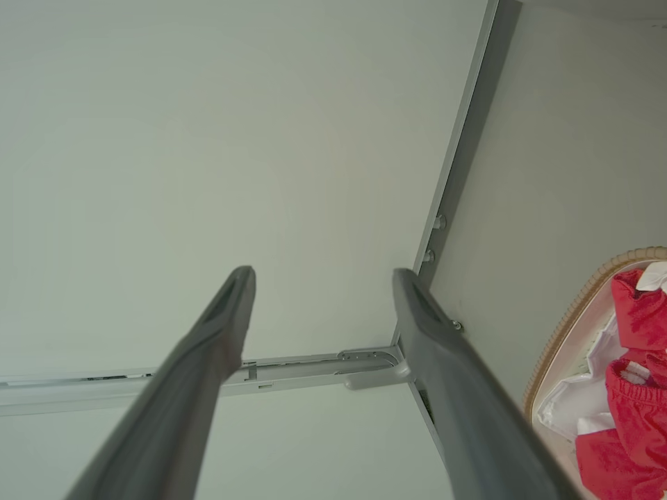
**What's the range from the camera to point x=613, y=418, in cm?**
It's roughly 32.8 cm from the lens.

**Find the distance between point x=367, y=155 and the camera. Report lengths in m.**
0.629 m.

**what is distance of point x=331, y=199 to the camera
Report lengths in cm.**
Its depth is about 66.2 cm.

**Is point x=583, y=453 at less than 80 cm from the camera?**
yes

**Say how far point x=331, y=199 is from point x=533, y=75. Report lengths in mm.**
383 mm or so.

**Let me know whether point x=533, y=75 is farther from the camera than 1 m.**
no

